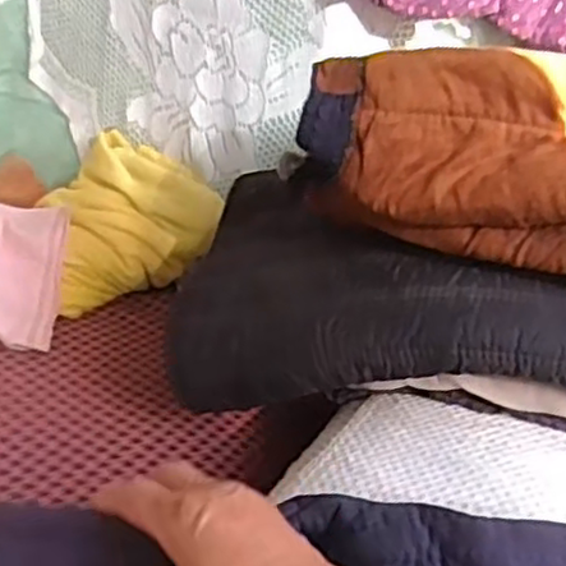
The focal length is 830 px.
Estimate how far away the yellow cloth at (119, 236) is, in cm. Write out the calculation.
Edges: (190, 168), (58, 316)
True span ≈ 22.8 cm
Apparent span = √((190 − 58)² + (316 − 168)²) = 198 px
Distance = focal length × true span / apparent span = 830 × 22.8 / 198 = 95.6 cm
